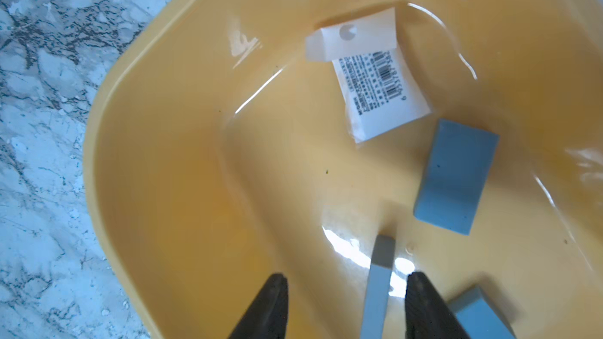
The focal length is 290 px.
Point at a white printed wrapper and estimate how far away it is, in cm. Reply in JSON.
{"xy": [384, 98], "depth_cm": 12.9}
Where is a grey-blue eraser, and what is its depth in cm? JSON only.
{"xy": [456, 173], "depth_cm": 12.5}
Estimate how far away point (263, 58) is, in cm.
13.7
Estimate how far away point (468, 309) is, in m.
0.132
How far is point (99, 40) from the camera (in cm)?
17.7
